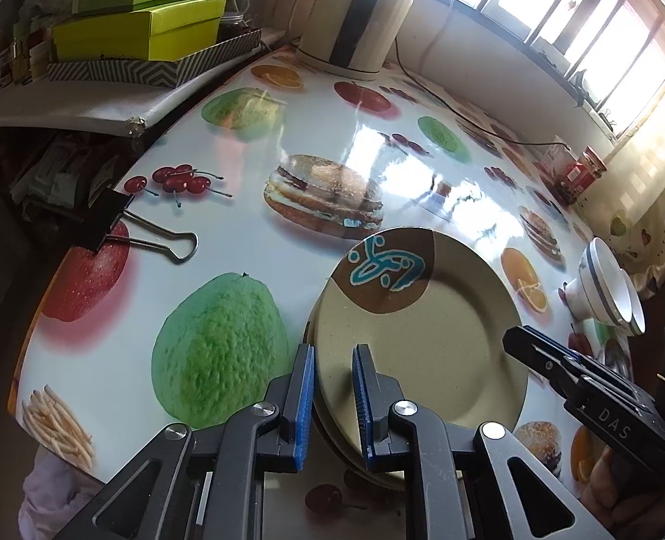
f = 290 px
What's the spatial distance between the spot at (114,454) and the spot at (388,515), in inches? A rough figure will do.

I'd say 6 in.

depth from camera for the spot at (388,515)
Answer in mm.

Around 115 mm.

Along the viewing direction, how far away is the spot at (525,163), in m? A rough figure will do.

Estimated at 0.46 m.

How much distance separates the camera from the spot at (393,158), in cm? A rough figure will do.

That's 28 cm.

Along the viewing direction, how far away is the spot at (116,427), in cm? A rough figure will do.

Maybe 10 cm.

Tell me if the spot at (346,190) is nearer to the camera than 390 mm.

Yes

